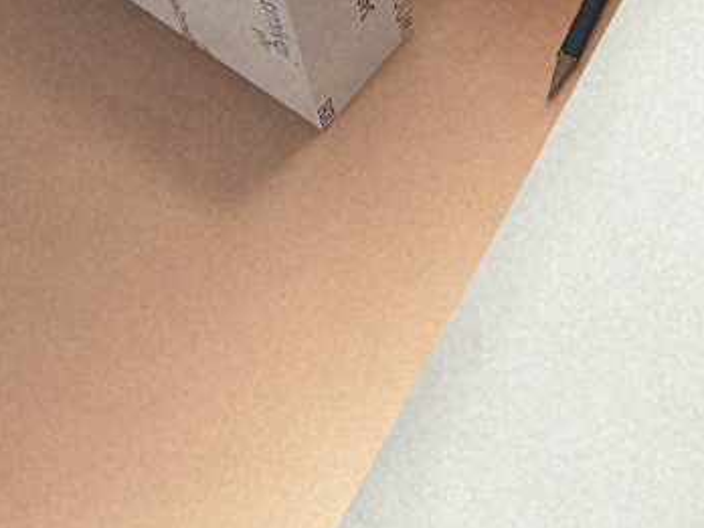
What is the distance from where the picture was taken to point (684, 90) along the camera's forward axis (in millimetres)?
251

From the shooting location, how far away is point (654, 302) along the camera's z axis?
24.6cm

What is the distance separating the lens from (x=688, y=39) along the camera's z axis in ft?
0.830

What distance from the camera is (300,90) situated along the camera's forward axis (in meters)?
0.842

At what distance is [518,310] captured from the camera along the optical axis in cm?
25.8

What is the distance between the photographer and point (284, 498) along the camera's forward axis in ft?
2.647

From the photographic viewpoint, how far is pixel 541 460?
24.9 centimetres

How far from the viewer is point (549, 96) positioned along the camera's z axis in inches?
33.59
